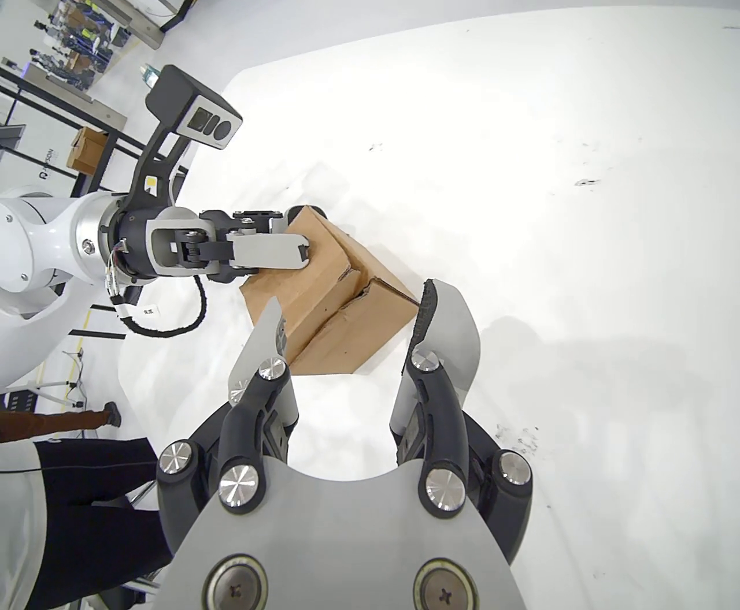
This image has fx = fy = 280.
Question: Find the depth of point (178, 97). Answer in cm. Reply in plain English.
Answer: The camera is separated from point (178, 97) by 17.6 centimetres.

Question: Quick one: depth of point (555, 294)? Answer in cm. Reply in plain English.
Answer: From the viewpoint of this photo, point (555, 294) is 16.7 centimetres away.

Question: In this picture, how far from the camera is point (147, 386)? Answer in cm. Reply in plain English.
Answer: In camera coordinates, point (147, 386) has a depth of 41.9 centimetres.

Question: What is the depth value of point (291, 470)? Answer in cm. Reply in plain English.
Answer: The camera is separated from point (291, 470) by 6.3 centimetres.

